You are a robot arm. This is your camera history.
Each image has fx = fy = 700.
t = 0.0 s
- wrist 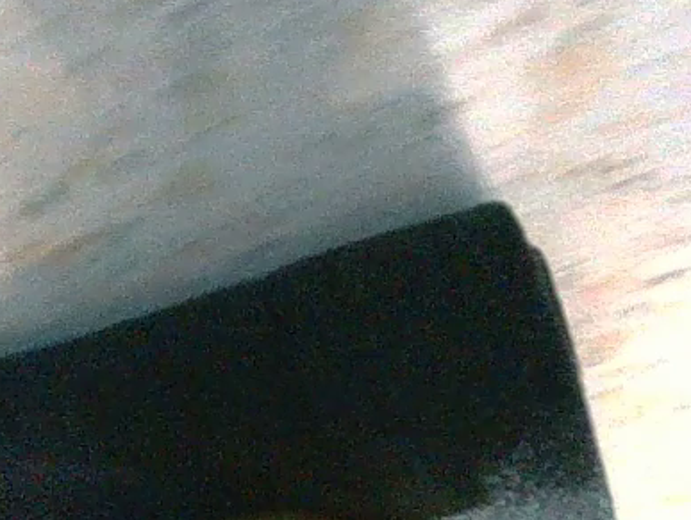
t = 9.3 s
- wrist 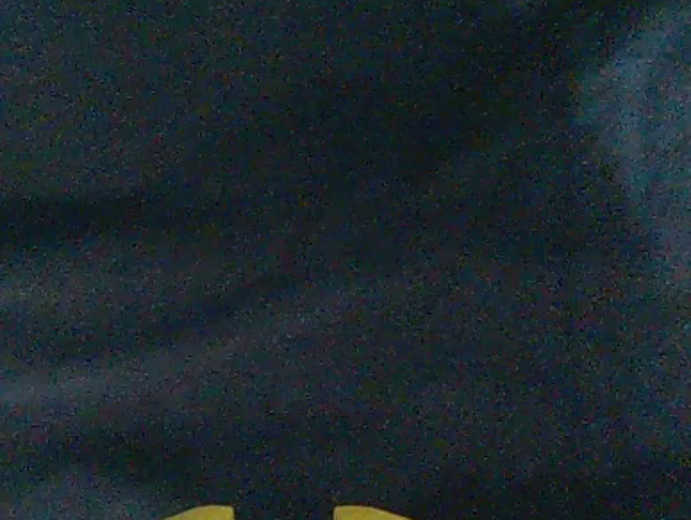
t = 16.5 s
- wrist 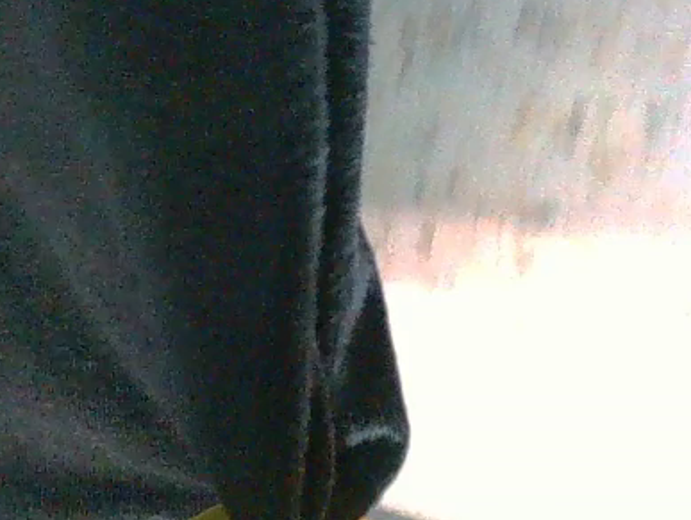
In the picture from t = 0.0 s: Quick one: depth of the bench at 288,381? The bench at 288,381 sits about 77 mm away.
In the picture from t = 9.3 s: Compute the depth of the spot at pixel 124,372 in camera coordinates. 140 mm, roughly.
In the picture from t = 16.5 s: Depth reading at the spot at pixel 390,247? The spot at pixel 390,247 sits about 117 mm away.
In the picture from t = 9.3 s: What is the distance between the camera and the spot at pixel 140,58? Roughly 122 mm from the viewpoint.
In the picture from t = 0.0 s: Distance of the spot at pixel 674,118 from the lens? It's 76 mm away.
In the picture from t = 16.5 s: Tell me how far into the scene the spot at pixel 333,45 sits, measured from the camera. Its depth is about 83 mm.
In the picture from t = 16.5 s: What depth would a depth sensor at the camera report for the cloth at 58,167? Approximately 106 mm.
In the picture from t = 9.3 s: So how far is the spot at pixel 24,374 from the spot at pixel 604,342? Around 116 mm, point to point.
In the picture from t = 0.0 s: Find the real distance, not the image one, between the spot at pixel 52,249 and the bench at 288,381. Roughly 29 mm.
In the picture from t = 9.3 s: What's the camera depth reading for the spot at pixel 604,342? Depth: 132 mm.
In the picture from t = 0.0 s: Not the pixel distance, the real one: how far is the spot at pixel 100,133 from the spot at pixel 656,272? The distance is about 64 mm.
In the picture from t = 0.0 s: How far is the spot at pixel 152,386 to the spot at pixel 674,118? I'd say 62 mm.
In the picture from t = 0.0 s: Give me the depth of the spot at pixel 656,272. It's roughly 84 mm from the lens.
